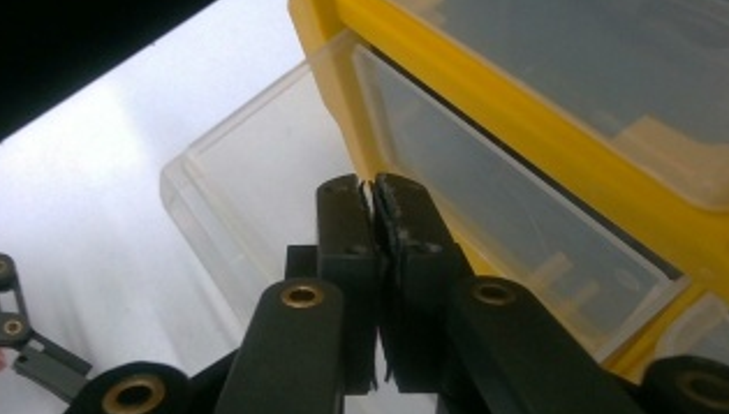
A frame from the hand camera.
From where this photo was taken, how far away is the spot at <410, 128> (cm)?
17.8 centimeters

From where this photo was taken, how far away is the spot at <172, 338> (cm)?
23.6 centimeters

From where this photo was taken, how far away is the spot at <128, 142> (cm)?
31.0 centimeters

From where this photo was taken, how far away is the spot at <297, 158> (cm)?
20.6 centimeters

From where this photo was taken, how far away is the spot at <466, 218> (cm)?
19.2 centimeters

